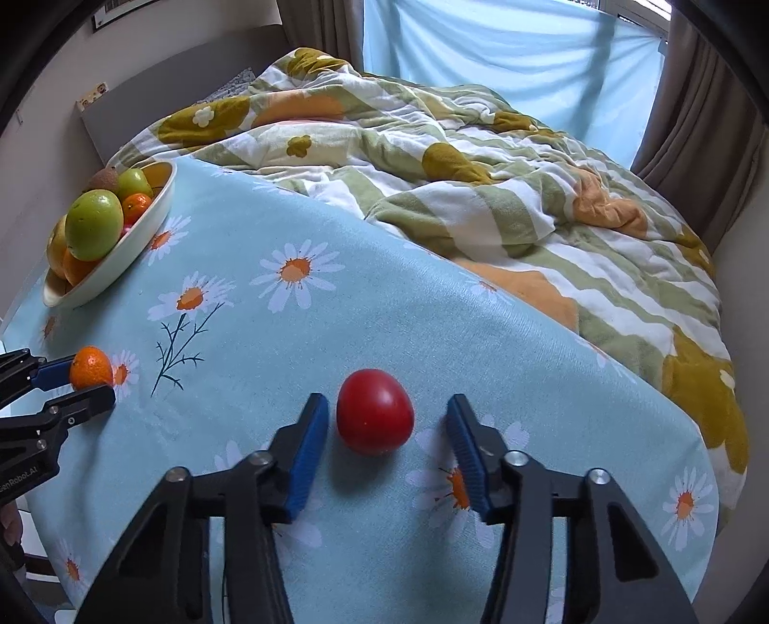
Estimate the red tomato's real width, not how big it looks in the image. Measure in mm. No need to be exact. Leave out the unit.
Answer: 30
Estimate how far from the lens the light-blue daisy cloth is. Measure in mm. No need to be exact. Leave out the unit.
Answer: 152
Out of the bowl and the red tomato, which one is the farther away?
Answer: bowl
